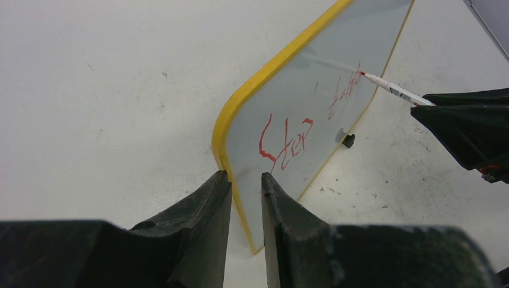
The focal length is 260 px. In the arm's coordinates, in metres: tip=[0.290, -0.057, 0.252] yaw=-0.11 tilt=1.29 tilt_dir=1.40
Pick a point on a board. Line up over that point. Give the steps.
Board: pixel (292, 112)
Going straight down, the gripper lands at: (215, 223)
Offset right in the image ≈ 0.037 m
Offset up in the image ≈ 0.056 m
Image right, in the arm's axes = (cos(yaw), sin(yaw)) = (cos(-0.11), sin(-0.11)) = (0.994, -0.110)
Image up, in the arm's axes = (-sin(yaw), cos(yaw)) = (0.110, 0.994)
Move = offset right * image right + offset up * image up = 0.037 * (0.994, -0.110) + 0.056 * (0.110, 0.994) = (0.043, 0.052) m
Goal = tip + move = (0.290, -0.057) + (0.043, 0.052) = (0.333, -0.005) m
Distance to move = sqrt(0.043^2 + 0.052^2) = 0.067 m
Lined up to begin with (within 0.02 m)? 0.067 >= 0.02, so no
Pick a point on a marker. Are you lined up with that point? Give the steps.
Marker: pixel (410, 97)
Going straight down, the gripper lands at: (215, 223)
Offset right in the image ≈ 0.190 m
Offset up in the image ≈ 0.119 m
Image right, in the arm's axes = (cos(yaw), sin(yaw)) = (cos(-0.11), sin(-0.11)) = (0.994, -0.110)
Image up, in the arm's axes = (-sin(yaw), cos(yaw)) = (0.110, 0.994)
Move = offset right * image right + offset up * image up = 0.190 * (0.994, -0.110) + 0.119 * (0.110, 0.994) = (0.202, 0.097) m
Goal = tip + move = (0.290, -0.057) + (0.202, 0.097) = (0.492, 0.040) m
Distance to move = sqrt(0.202^2 + 0.097^2) = 0.224 m
Lined up (within 0.02 m)? 0.224 >= 0.02, so no
